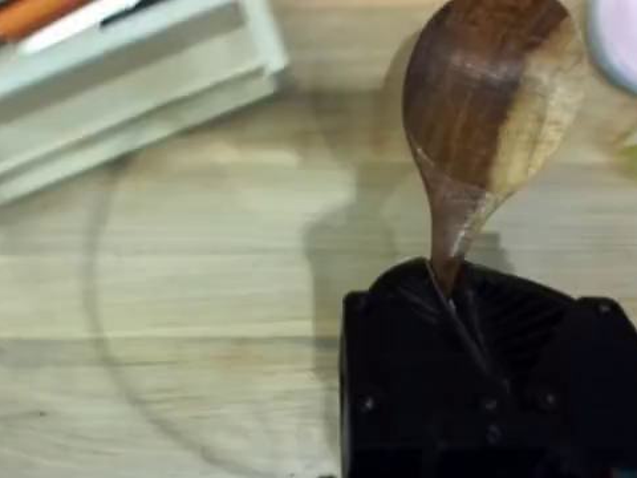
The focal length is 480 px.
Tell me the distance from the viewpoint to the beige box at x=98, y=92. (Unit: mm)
244
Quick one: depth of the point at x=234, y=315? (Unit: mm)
262
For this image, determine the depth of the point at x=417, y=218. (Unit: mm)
256
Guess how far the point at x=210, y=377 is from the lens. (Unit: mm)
264
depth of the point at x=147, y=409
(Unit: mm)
267
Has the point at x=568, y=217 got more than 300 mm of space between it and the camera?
nope
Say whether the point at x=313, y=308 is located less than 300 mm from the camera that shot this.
yep
